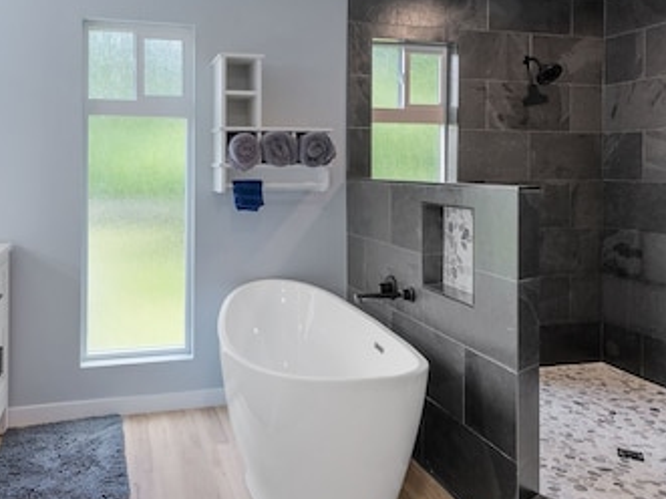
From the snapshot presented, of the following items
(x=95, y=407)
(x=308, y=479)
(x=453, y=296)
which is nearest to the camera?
(x=308, y=479)

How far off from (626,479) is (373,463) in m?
1.15

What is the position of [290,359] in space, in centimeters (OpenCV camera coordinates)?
(-24, 57, 309)

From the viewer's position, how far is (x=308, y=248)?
10.8 feet

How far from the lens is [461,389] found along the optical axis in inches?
95.7

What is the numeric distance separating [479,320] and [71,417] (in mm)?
2110

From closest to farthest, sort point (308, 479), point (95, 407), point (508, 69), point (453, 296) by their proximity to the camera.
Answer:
1. point (308, 479)
2. point (453, 296)
3. point (95, 407)
4. point (508, 69)

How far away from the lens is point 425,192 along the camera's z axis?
2584 millimetres

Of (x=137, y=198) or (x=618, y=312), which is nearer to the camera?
(x=137, y=198)

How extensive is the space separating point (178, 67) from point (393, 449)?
2182 mm

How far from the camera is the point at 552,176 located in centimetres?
380

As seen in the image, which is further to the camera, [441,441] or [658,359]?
[658,359]

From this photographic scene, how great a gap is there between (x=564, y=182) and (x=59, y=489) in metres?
3.36

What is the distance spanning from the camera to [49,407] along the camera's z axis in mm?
2852

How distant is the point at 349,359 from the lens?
281 centimetres

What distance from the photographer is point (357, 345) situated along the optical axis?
2.76 meters

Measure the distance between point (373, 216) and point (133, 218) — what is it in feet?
4.34

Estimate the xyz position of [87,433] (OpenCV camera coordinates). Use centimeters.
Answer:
(-122, 90, 275)

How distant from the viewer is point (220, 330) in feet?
7.97

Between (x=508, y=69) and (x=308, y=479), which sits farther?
(x=508, y=69)

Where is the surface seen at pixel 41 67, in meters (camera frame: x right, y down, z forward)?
(-1.51, -0.94, 2.62)

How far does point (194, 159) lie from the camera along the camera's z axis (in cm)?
299

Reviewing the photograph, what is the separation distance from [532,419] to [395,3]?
237 cm
